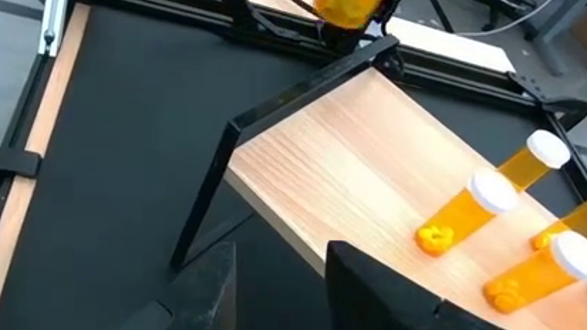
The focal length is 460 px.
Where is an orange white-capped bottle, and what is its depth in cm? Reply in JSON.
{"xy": [486, 198], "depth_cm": 25.3}
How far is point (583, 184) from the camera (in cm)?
64.7
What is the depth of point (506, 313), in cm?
28.1
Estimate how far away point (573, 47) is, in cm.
319.7
